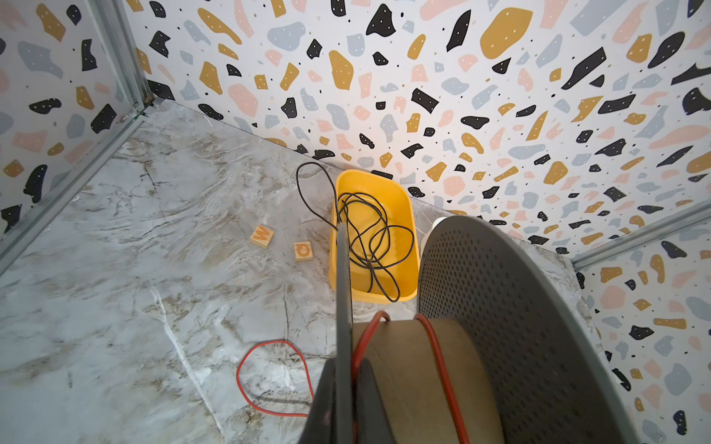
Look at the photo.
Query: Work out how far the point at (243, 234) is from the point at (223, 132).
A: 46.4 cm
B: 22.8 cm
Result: B: 22.8 cm
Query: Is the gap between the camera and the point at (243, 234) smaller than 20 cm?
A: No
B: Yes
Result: A: No
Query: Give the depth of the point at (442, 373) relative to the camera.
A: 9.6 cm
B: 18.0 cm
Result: A: 9.6 cm
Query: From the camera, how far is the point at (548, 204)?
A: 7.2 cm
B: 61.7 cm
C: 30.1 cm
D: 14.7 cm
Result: B: 61.7 cm
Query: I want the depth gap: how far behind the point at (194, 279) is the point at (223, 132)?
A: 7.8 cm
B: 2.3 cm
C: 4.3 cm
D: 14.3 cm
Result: D: 14.3 cm
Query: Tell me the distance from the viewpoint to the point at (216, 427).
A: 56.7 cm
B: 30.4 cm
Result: B: 30.4 cm
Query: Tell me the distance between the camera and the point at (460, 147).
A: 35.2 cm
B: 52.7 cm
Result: B: 52.7 cm
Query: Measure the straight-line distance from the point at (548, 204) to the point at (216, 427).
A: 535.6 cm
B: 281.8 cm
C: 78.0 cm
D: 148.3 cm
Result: C: 78.0 cm
